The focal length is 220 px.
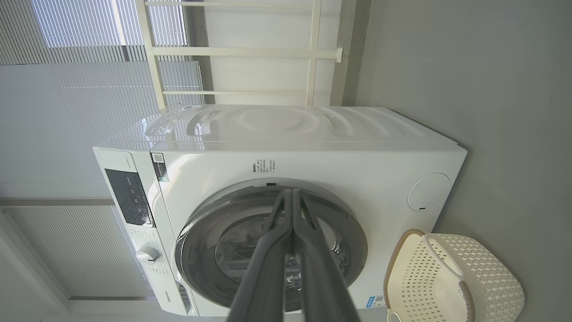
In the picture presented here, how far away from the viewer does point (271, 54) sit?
1.01 meters

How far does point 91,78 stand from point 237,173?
1.15 metres

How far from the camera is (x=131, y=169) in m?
0.41

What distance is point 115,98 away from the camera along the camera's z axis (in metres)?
1.09

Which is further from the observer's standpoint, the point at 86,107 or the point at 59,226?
the point at 59,226

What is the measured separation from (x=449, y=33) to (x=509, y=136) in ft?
0.95

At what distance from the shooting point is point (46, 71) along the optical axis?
1.02m

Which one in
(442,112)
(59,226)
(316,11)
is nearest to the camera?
(442,112)

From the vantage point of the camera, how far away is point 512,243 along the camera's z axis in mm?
370

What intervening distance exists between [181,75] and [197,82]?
0.08 metres

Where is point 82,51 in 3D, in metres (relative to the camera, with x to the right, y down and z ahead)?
(-0.959, -0.513, 1.002)

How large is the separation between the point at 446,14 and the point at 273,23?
688 mm

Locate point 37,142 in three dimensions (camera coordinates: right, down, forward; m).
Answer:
(-1.363, -0.088, 1.148)

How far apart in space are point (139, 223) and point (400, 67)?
859 millimetres

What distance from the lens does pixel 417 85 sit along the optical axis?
630 millimetres

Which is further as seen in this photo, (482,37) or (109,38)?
(109,38)

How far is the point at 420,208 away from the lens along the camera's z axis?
1.553 ft

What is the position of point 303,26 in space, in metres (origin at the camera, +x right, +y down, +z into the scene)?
(0.090, -0.601, 0.983)

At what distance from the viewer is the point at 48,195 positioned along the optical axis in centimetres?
128.7

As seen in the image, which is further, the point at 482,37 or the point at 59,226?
the point at 59,226

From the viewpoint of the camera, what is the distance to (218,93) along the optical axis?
3.544 ft

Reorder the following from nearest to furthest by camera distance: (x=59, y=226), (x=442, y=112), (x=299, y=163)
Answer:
(x=299, y=163) < (x=442, y=112) < (x=59, y=226)

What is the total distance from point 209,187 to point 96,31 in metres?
1.12
